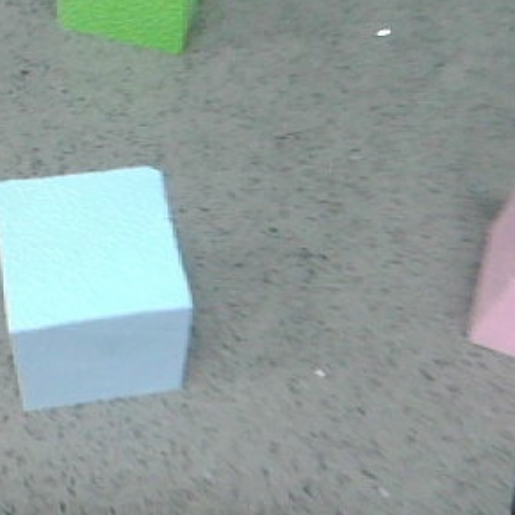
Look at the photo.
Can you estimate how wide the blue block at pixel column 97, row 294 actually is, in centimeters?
roughly 5.8 centimeters
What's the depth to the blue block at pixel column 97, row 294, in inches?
roughly 11.0 inches
